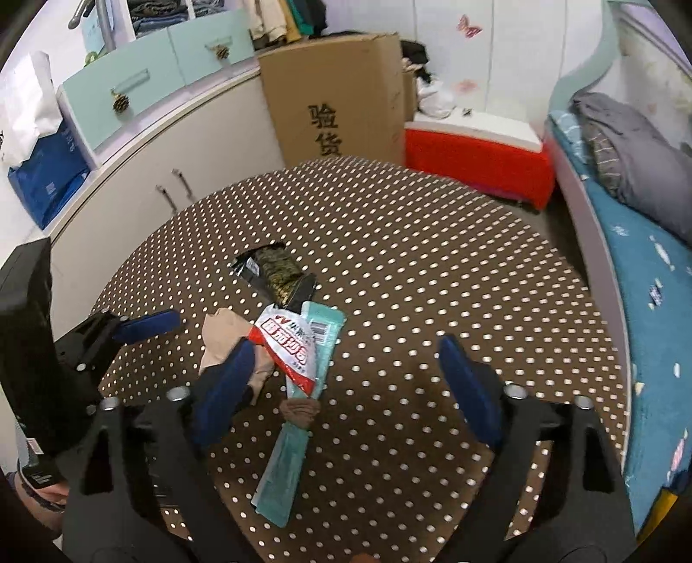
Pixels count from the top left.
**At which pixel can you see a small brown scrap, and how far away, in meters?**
(299, 412), 0.132 metres

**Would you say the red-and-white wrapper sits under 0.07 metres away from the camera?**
No.

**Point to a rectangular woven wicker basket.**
I don't see any rectangular woven wicker basket in this image.

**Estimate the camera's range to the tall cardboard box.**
Roughly 0.748 metres from the viewpoint.

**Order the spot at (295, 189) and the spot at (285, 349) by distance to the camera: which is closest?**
That would be the spot at (285, 349).

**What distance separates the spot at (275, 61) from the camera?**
Somewhere near 0.682 metres.

